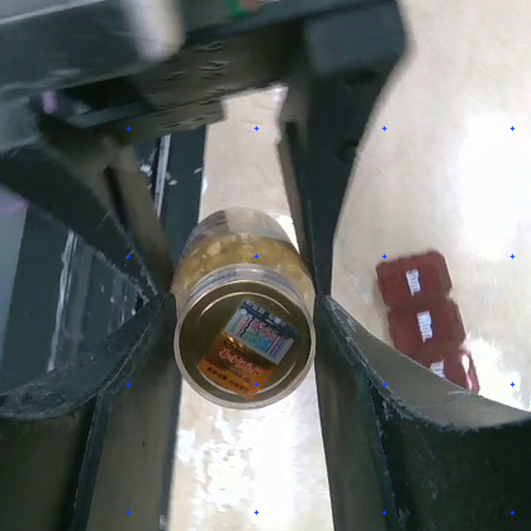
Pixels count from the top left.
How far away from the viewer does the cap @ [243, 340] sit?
~13.8 centimeters

